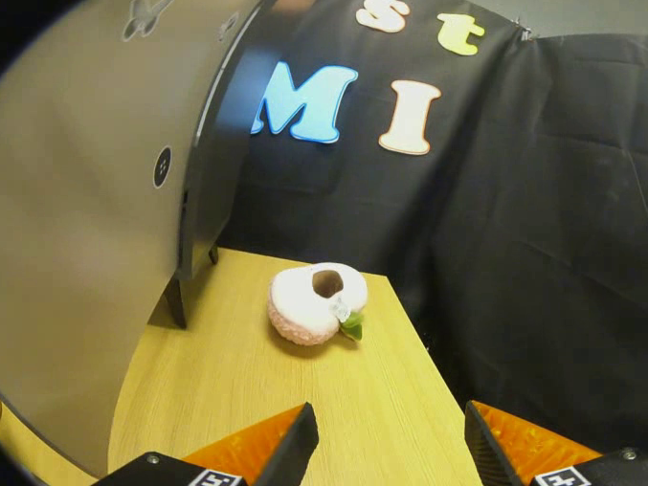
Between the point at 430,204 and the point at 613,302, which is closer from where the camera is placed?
the point at 613,302

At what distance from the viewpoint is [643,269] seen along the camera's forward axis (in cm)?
37.5

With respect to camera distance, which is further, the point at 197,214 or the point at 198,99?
the point at 197,214

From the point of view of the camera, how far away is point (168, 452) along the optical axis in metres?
0.239

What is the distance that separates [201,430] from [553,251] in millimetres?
835

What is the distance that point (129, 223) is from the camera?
0.688ft

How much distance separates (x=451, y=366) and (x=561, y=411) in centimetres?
39.9

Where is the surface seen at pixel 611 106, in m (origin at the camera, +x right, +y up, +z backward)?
(0.730, 0.468, -0.472)

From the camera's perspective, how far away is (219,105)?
1.064 feet

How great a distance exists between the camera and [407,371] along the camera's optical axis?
0.468 m

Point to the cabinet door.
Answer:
(64, 207)

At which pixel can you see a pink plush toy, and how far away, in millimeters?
(313, 302), 465 millimeters

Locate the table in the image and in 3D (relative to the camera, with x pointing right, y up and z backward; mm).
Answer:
(352, 436), at (23, -284, -324)

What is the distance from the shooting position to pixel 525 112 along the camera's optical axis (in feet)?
2.459

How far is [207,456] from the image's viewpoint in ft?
0.278

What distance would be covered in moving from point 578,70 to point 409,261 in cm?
98.9

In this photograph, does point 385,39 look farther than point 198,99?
Yes

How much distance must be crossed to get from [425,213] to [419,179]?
0.136 metres

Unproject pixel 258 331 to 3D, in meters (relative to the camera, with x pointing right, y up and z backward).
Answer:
(-0.117, -0.167, -0.498)

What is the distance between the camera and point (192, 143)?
32.5 centimetres
